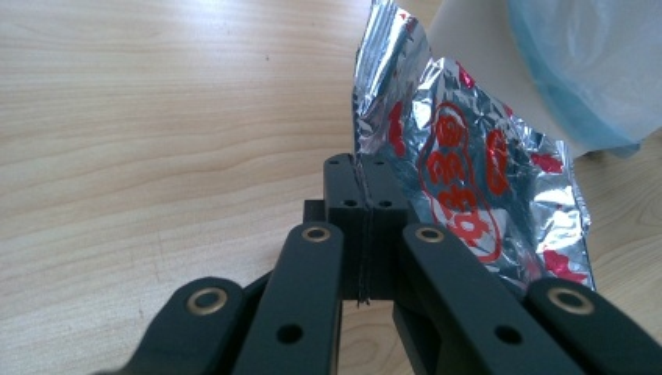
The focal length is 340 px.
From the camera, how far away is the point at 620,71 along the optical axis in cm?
21.0

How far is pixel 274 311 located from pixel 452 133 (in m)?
0.132

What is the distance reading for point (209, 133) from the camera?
202 mm

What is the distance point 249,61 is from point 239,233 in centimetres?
14.2

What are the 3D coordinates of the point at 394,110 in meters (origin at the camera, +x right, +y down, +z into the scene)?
(0.028, -0.035, 0.152)

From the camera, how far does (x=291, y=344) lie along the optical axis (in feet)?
0.163

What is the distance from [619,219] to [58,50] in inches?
16.67

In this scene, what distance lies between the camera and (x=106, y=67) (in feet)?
0.679

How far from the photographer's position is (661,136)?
0.410 meters

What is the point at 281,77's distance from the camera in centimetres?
25.2

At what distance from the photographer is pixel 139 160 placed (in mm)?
179

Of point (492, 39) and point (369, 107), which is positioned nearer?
point (369, 107)

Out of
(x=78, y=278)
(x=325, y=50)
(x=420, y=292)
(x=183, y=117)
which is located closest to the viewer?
(x=420, y=292)

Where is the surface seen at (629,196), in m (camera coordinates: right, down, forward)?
(0.270, 0.007, 0.304)

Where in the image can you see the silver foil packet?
[470,188]

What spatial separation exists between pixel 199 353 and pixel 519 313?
51 millimetres

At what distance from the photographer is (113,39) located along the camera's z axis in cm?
22.2

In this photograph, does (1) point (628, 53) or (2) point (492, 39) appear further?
(2) point (492, 39)
